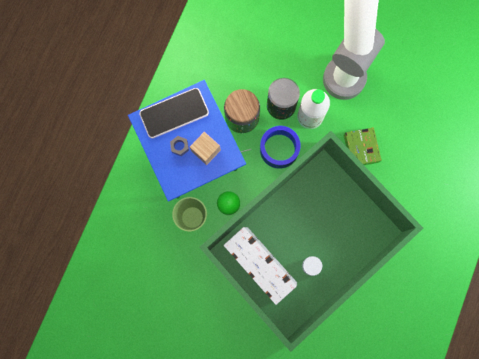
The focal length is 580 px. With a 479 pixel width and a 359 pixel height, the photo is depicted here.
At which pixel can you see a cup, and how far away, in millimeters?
(189, 214), 1416 millimeters

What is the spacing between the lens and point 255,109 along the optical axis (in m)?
1.359

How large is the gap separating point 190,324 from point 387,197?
546 millimetres

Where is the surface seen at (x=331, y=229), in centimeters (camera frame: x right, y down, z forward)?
(22.4, 12.1, 140.7)

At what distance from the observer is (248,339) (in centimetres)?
136.7

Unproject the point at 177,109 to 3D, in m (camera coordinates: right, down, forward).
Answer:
(-0.142, -0.161, 1.333)

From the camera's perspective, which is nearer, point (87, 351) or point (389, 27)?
point (87, 351)

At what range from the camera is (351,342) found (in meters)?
1.364

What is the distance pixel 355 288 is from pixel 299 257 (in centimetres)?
17.6

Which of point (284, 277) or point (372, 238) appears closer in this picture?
point (284, 277)

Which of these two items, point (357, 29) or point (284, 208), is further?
point (284, 208)

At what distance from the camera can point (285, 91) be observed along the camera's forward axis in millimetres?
1357

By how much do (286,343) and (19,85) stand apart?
4.713 ft

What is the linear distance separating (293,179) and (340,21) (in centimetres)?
43.5

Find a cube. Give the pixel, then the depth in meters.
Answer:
(205, 148), 1.277 meters

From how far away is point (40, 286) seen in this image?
199.4cm

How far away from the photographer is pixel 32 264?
2008mm

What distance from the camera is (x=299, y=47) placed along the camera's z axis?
149.2 centimetres

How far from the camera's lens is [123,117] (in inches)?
82.51
